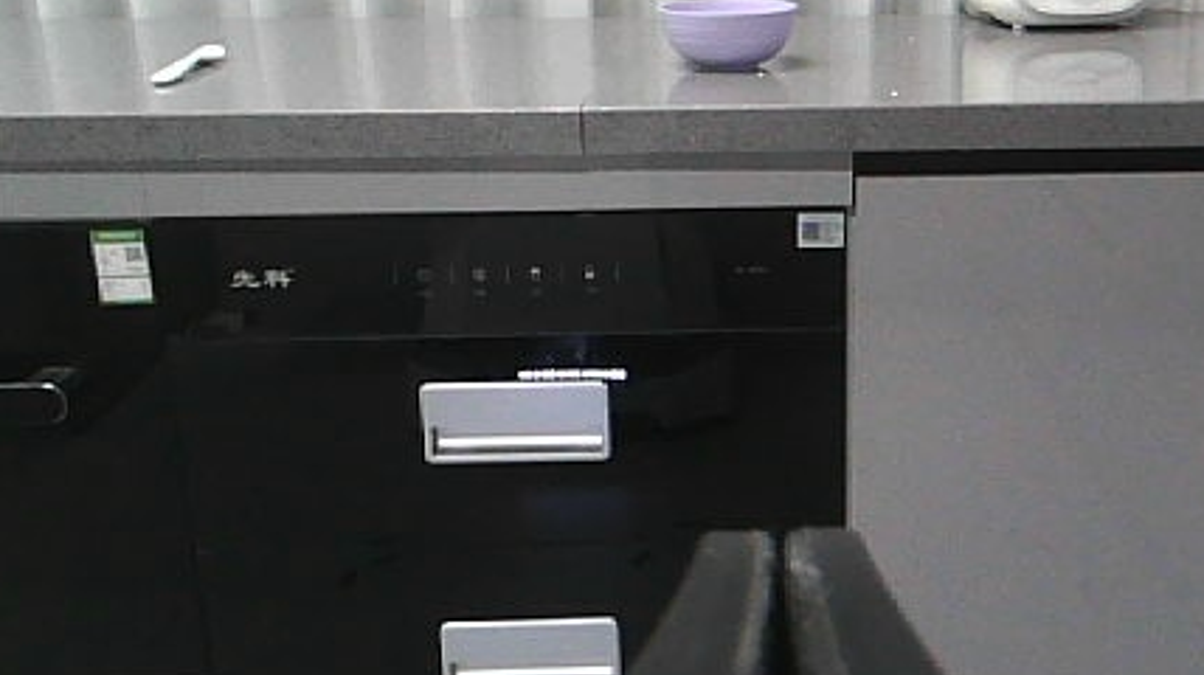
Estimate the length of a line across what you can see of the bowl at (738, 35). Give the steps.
Actual size ≈ 11.5 cm
Edge pixels: (668, 35), (791, 35)
Size in pixels = 791 − 668 = 123 px
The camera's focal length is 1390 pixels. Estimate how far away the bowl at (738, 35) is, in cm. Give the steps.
Depth = focal length × actual size ÷ size in pixels = 1390 × 11.5 ÷ 123 = 130.0 cm
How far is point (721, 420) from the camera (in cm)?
123.5
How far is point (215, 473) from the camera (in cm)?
123.4
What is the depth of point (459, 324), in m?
1.200
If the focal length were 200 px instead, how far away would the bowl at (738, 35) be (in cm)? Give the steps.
Depth = focal length × actual size ÷ size in pixels = 200 × 11.5 ÷ 123 = 18.7 cm
